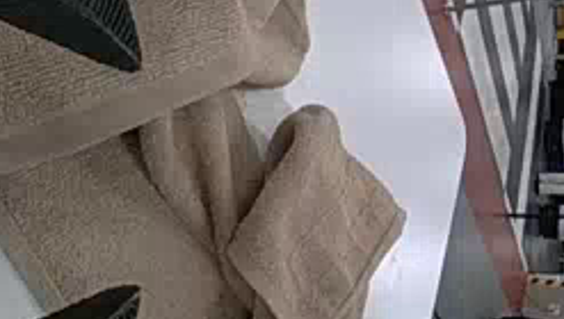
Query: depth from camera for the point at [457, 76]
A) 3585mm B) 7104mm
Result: A
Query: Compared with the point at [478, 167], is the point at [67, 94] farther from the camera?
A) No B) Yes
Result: A
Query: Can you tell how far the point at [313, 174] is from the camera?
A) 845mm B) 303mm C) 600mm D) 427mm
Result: B
